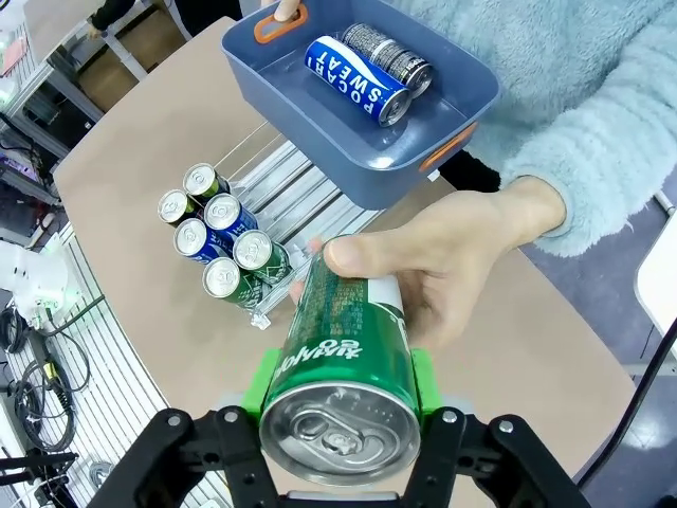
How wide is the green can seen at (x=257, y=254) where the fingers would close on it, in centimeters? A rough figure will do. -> about 5 cm
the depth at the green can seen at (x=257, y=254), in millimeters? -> about 466 mm
